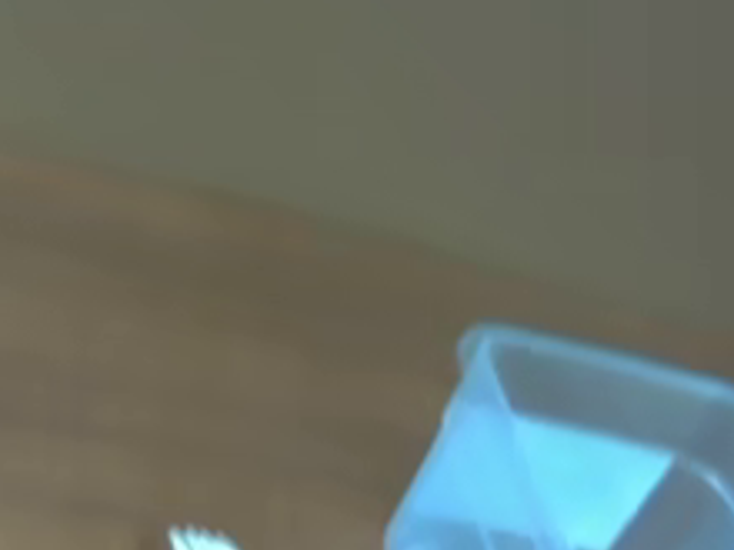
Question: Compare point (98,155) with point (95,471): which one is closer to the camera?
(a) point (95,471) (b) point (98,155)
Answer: a

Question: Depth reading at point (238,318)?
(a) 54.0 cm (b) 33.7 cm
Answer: a

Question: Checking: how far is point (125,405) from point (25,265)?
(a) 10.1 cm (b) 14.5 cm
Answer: a

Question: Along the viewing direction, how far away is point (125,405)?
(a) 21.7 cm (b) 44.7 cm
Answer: b

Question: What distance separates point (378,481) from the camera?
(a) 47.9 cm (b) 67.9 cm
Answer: a

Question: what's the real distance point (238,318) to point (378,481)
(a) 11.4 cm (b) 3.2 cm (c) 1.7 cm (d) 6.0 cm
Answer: a

